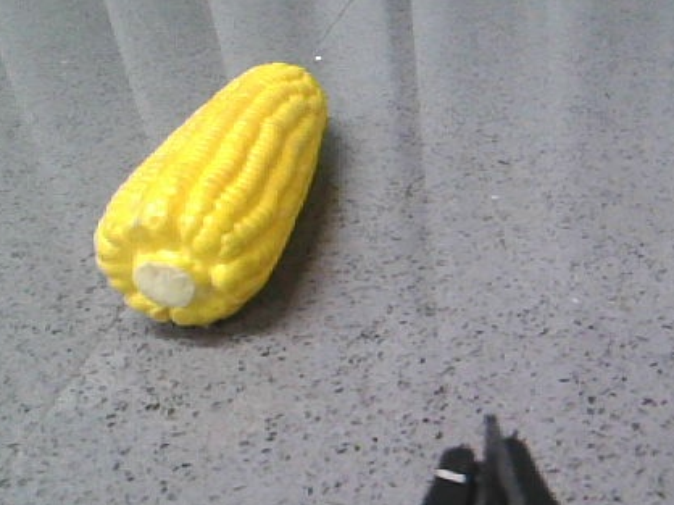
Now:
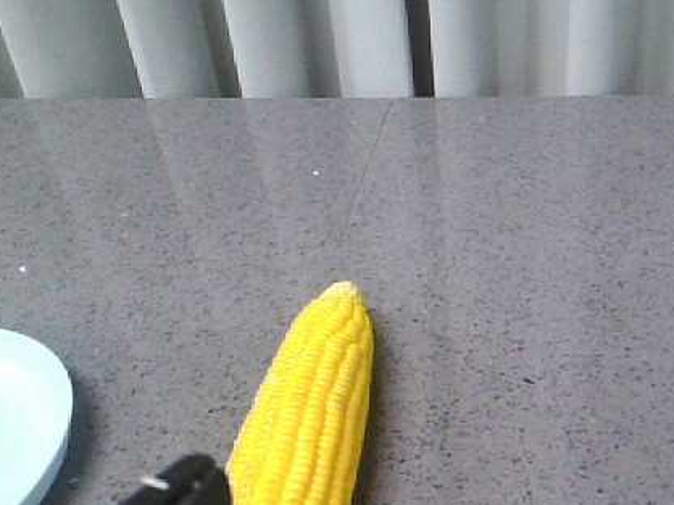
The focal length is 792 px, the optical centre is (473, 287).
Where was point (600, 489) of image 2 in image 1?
[585, 236]
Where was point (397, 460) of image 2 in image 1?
[350, 221]
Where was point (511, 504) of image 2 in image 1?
[481, 248]
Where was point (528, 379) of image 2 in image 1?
[503, 161]
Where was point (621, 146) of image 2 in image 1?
[606, 7]
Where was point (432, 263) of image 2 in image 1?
[400, 87]
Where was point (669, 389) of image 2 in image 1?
[664, 163]
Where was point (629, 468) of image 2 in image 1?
[619, 220]
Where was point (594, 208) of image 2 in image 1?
[577, 47]
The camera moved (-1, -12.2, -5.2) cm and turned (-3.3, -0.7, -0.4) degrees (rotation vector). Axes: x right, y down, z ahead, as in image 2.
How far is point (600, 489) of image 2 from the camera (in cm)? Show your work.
In image 1: (585, 236)
Lens distortion: small
Corrected for the turn = (585, 236) rotated by (3.3, 0.7, 0.4) degrees = (596, 191)
Parallax in y = 191 - 489 = -298 px
Pixels from centre = 191 - 287 = -96 px
Depth = (focal length * move down - pixels from centre * move ahead) / parallax = (792 * (-12.2) - (-96) * (-5.2)) / (-298) = (-9662.4 - 499.2) / (-298) = -10161.6 / (-298) = 34.1 cm
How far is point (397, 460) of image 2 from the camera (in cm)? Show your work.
In image 1: (350, 221)
Lens distortion: small
Corrected for the turn = (350, 221) rotated by (3.3, 0.7, 0.4) degrees = (360, 174)
Parallax in y = 174 - 460 = -286 px
Pixels from centre = 174 - 287 = -113 px
Depth = (focal length * move down - pixels from centre * move ahead) / parallax = (792 * (-12.2) - (-113) * (-5.2)) / (-286) = (-9662.4 - 587.6) / (-286) = -10250 / (-286) = 35.8 cm
